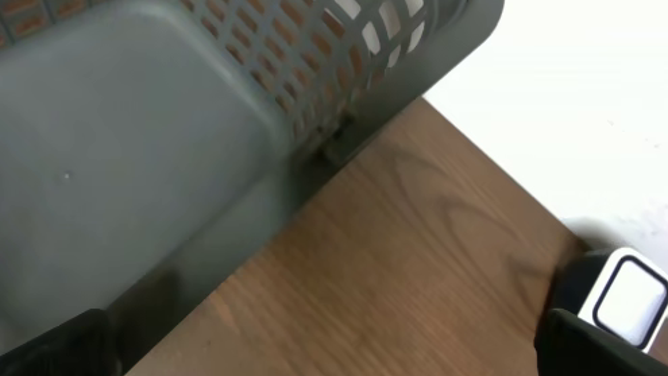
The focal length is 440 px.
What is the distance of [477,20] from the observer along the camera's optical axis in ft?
0.691

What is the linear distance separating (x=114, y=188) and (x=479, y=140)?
0.424m

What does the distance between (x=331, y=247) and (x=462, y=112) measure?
242 mm

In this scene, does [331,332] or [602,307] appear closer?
[331,332]

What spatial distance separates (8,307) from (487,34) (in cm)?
35.6

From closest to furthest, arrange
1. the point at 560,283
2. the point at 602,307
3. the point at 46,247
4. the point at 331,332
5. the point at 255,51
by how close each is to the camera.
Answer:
the point at 46,247, the point at 255,51, the point at 331,332, the point at 602,307, the point at 560,283

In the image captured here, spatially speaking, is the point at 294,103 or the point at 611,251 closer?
the point at 294,103

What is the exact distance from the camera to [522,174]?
559 mm

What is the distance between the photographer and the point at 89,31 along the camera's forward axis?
373 millimetres

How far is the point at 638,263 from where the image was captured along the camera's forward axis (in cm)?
46.8

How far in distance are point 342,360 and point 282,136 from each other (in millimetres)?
220

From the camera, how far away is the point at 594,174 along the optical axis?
19.53 inches

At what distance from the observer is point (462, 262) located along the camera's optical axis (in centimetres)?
49.9

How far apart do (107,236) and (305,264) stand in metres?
0.181

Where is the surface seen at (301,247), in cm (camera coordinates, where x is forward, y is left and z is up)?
(43.9, 3.3, -5.9)

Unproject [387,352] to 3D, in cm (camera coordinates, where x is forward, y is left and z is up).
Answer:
(43.4, -5.3, -16.2)

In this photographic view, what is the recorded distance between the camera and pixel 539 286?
52.6cm

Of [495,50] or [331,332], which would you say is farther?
[495,50]

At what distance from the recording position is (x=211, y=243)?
0.454ft

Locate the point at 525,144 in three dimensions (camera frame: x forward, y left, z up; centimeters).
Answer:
(52.3, -22.6, 5.1)

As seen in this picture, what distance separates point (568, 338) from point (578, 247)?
0.557m

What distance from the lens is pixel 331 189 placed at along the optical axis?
0.471 meters

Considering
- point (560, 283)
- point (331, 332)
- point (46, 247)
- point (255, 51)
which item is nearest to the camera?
point (46, 247)
